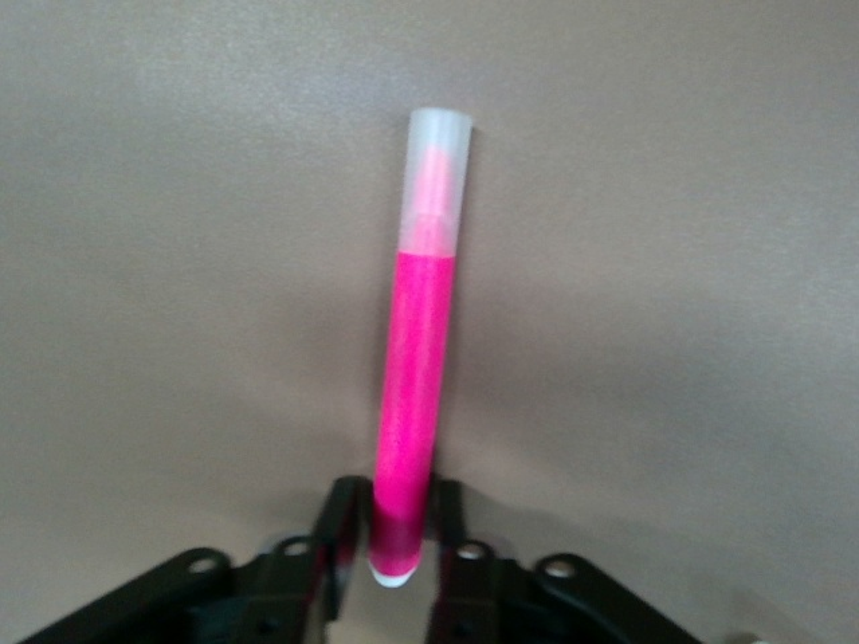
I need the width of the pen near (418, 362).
1.6 cm.
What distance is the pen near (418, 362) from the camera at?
13.5 cm.
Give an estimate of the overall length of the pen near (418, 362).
13.2 cm.
